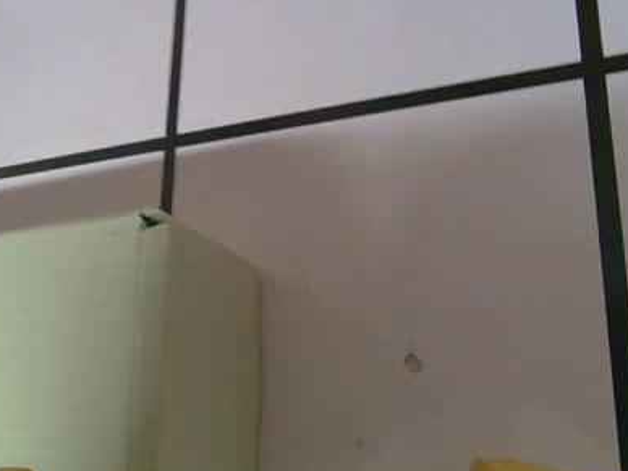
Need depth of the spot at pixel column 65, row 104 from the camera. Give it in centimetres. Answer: 18.8
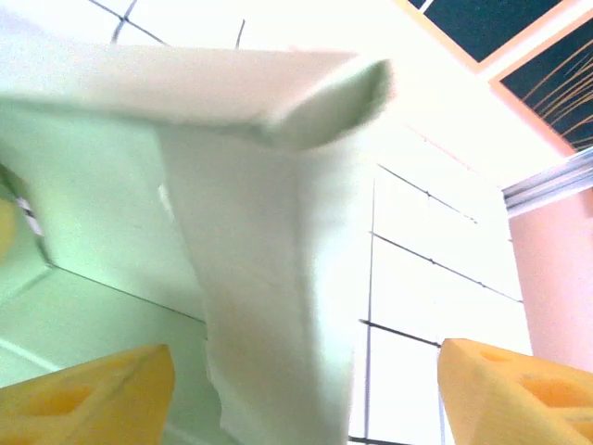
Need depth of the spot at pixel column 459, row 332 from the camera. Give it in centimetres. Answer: 42.6
